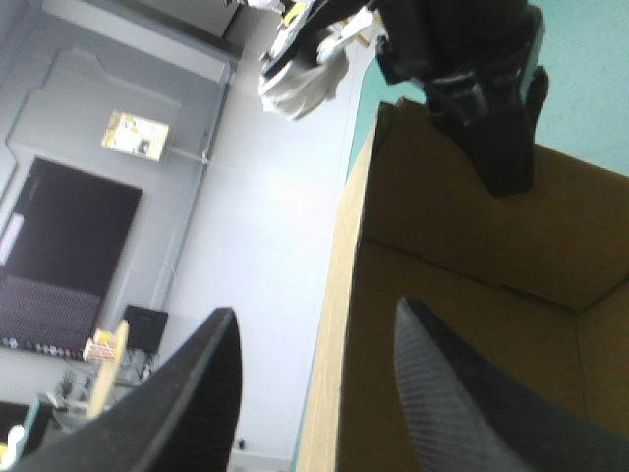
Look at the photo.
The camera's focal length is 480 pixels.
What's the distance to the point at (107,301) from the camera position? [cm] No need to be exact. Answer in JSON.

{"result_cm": 440}

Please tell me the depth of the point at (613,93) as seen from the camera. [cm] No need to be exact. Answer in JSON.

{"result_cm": 38}

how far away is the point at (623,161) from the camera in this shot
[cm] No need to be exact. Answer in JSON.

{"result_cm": 35}

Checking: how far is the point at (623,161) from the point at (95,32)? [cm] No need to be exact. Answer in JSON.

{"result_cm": 523}

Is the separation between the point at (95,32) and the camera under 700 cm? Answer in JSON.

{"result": true}

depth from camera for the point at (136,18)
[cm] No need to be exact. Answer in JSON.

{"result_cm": 460}

